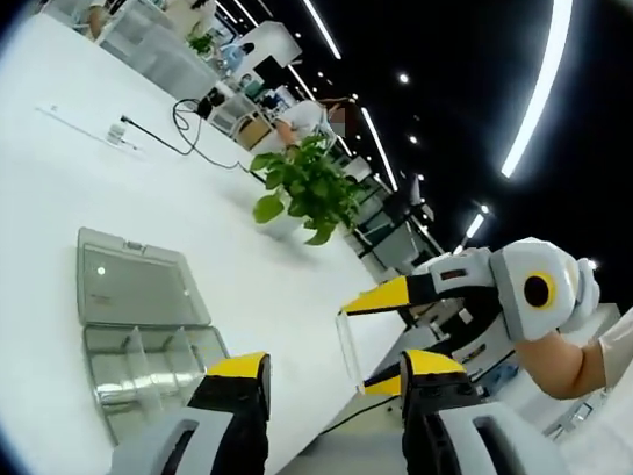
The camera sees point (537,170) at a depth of 2.10 metres.
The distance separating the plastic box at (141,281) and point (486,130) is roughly 3.86 metres.
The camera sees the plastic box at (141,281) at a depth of 0.23 metres.
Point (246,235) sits 0.60 metres from the camera.
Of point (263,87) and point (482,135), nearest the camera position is point (482,135).
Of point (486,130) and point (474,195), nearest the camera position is point (486,130).
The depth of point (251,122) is 4.21 metres.
